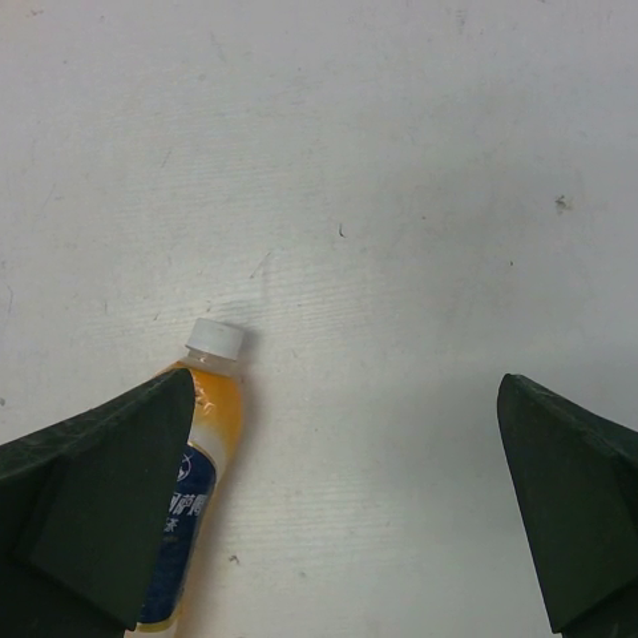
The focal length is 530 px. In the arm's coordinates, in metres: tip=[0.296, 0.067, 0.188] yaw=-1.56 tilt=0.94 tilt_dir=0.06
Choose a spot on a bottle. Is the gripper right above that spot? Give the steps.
Bottle: at (214, 344)
Going straight down, the gripper lands at: (367, 366)
Offset right in the image ≈ -0.088 m
Offset up in the image ≈ 0.013 m
Image right, in the arm's axes = (cos(yaw), sin(yaw)) = (cos(-1.56), sin(-1.56)) = (0.011, -1.000)
Image up, in the arm's axes = (-sin(yaw), cos(yaw)) = (1.000, 0.011)
Move = offset right * image right + offset up * image up = -0.088 * (0.011, -1.000) + 0.013 * (1.000, 0.011) = (0.012, 0.088) m
Goal = tip + move = (0.296, 0.067) + (0.012, 0.088) = (0.308, 0.155) m
Length of the move = sqrt(0.012^2 + 0.088^2) = 0.089 m
Lined up (within 0.02 m)? 0.089 >= 0.02, so no
